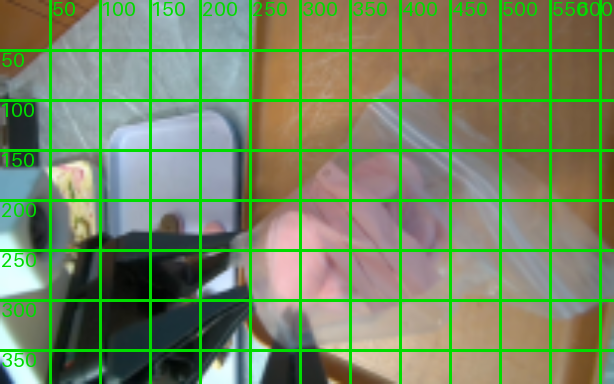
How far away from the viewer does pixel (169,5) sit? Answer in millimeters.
264 mm.
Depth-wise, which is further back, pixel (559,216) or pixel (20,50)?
Pixel (20,50).
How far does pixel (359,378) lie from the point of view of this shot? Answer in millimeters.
179 mm.
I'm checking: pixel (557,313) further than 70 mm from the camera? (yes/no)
Yes.
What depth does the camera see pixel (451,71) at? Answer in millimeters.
149 mm.
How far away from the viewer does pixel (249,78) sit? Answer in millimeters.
206 mm.
